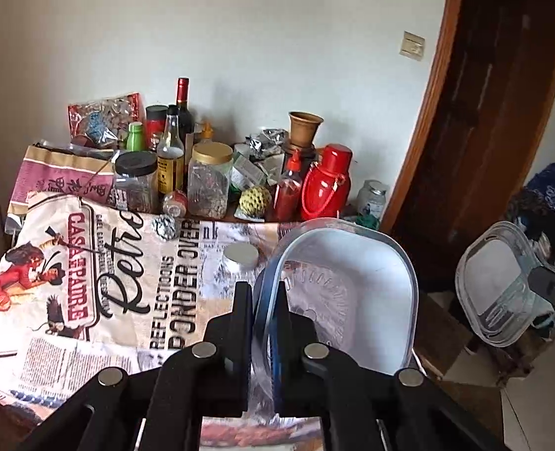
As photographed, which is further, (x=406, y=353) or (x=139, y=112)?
(x=139, y=112)

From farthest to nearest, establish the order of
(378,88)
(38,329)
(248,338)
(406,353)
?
1. (378,88)
2. (38,329)
3. (406,353)
4. (248,338)

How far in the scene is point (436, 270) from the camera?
1.85 meters

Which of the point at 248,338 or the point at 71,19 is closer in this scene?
the point at 248,338

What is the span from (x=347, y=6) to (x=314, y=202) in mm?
605

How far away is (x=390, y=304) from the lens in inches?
5.15

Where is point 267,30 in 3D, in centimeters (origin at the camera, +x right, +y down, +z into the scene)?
(-2.1, -55.0, 73.1)

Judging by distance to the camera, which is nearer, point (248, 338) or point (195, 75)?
point (248, 338)

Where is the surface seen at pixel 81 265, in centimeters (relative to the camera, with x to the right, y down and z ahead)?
(-36.8, 8.0, 48.4)

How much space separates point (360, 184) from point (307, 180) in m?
0.47

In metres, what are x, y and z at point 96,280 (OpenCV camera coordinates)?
(-0.322, 0.101, 0.468)

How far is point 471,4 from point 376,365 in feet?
6.83

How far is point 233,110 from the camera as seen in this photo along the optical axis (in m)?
0.86

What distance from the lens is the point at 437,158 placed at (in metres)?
1.75

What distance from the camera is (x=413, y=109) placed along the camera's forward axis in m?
0.94

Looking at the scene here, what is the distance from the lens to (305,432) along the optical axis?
1.356ft

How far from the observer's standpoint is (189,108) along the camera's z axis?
82.8cm

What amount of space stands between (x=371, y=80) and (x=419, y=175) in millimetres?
1247

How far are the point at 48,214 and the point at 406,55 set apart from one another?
3.567 feet

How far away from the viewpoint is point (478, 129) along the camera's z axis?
142.5cm

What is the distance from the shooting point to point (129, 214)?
0.57 meters

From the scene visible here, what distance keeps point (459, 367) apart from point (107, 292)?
1.57 meters

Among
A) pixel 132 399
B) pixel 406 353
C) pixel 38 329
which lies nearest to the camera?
pixel 132 399
